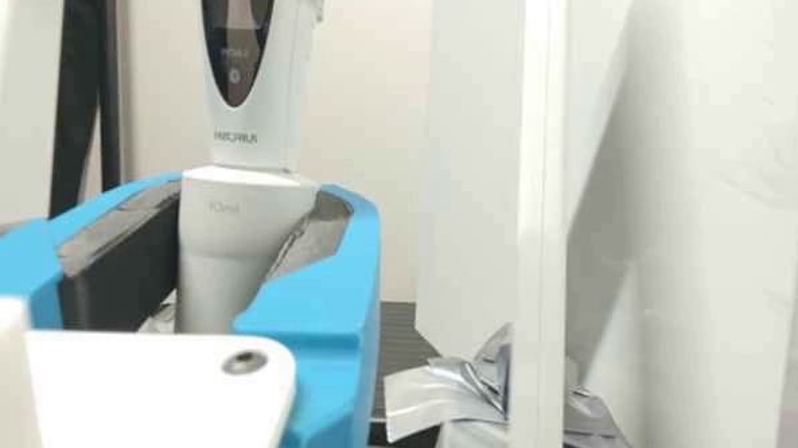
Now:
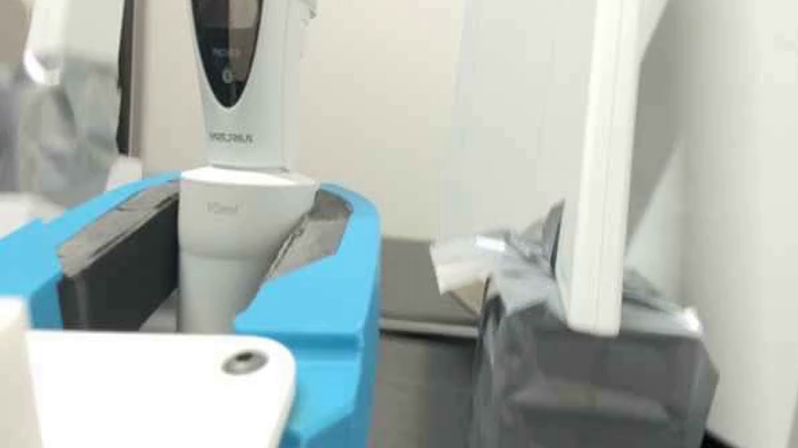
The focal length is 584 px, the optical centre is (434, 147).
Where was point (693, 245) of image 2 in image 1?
[652, 375]
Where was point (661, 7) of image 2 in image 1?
[605, 119]
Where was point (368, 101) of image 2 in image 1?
[355, 150]
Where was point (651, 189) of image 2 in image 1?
[609, 307]
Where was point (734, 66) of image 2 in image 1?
[676, 193]
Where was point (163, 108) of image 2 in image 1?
[152, 169]
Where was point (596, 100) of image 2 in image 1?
[524, 262]
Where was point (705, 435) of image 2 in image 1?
out of view
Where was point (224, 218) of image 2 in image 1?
moved
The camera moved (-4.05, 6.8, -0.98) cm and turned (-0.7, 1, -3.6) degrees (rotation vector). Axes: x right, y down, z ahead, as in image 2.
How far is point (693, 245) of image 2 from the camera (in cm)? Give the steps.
Same point in image 1: (652, 375)
Lens distortion: small
With the camera's turn undone = (652, 375) rotated by (0.7, -1, 3.6) degrees = (625, 378)
Parallax in y = 378 - 245 = 133 px
Pixels from centre = 378 - 147 = 231 px
Depth = (focal length * move down - pixels from centre * move ahead) / parallax = (584 * 6.8 - 231 * (-0.98)) / 133 = (3971.2 - (-226.38)) / 133 = 4197.58 / 133 = 31.6 cm
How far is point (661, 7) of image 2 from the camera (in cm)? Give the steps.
Same point in image 1: (605, 119)
Lens distortion: small
With the camera's turn undone = (605, 119) rotated by (0.7, -1, 3.6) degrees = (596, 122)
Parallax in y = 122 - 7 = 115 px
Pixels from centre = 122 - 147 = -25 px
Depth = (focal length * move down - pixels from centre * move ahead) / parallax = (584 * 6.8 - (-25) * (-0.98)) / 115 = (3971.2 - 24.5) / 115 = 3946.7 / 115 = 34.3 cm
